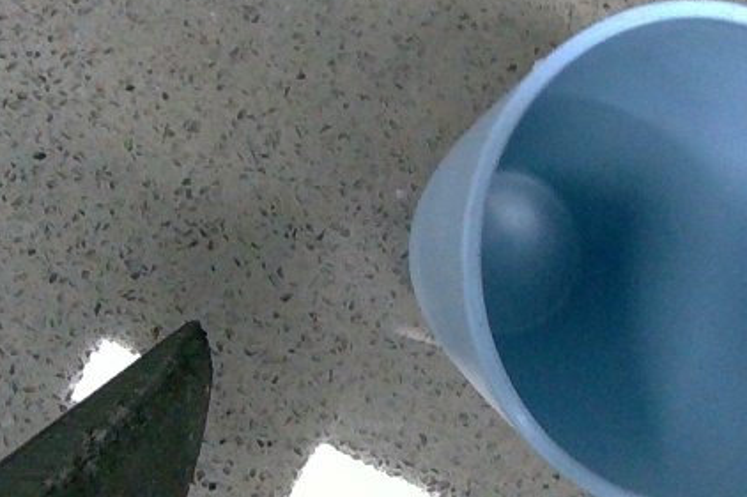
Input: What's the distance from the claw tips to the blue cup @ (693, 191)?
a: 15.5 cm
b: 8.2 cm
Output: b
